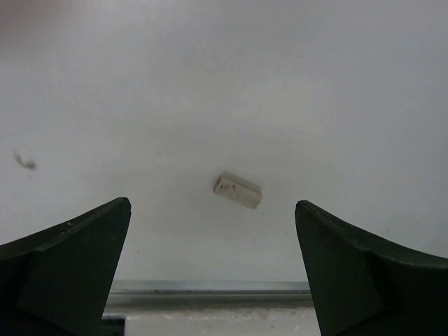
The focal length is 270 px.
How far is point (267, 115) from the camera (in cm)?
28.3
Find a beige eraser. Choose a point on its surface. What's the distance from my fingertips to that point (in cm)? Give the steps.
Where the fingertips would meet: at (211, 203), depth: about 14.9 cm
Beige eraser: at (238, 190), depth: about 30.8 cm
Ahead = object depth - fingertip depth = 30.8 - 14.9 = 15.9 cm
Right of the fingertips: about 2.5 cm
Down from the fingertips: about 0.4 cm
Distance = sqrt(ahead^2 + right^2 + down^2) = sqrt(15.9^2 + 2.5^2 + 0.4^2) = 16.1 cm
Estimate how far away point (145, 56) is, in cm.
24.1
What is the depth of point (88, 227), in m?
0.105
